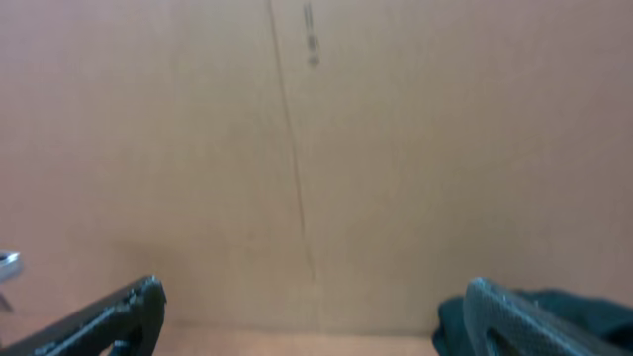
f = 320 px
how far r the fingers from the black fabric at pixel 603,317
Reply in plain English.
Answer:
The black fabric at pixel 603,317 lies roughly 37.6 cm from the fingertips.
